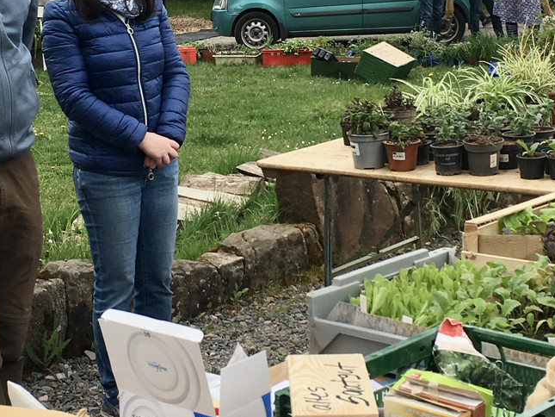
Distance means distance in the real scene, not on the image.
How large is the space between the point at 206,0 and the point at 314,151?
19895 mm

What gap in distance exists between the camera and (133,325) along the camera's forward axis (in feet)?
6.73

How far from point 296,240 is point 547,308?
2.92 metres

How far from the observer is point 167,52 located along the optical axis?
11.4 feet

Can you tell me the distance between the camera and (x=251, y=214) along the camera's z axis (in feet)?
18.7

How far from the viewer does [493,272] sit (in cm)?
272

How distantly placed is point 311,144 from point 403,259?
14.7 ft

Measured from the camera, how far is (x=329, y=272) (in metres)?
5.02

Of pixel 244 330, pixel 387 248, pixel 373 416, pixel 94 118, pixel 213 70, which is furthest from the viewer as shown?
pixel 213 70

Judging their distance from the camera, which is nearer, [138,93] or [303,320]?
[138,93]

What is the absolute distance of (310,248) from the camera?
18.3 ft

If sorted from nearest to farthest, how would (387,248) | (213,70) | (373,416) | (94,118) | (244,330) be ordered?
(373,416), (94,118), (244,330), (387,248), (213,70)

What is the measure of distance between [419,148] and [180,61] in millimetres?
1578

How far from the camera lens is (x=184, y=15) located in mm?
21216

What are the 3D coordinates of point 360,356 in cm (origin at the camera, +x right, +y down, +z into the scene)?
(15, 27, 196)

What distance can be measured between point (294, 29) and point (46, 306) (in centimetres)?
952

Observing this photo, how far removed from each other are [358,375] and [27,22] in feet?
5.58

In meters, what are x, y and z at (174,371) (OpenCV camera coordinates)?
(-0.20, 0.32, 2.05)

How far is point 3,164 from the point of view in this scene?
2.79m

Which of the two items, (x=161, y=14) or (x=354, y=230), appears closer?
(x=161, y=14)

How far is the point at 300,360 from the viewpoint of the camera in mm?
1910

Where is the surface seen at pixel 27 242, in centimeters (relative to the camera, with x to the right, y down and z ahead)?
(-69, 9, 290)

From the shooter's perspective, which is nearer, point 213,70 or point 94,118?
point 94,118
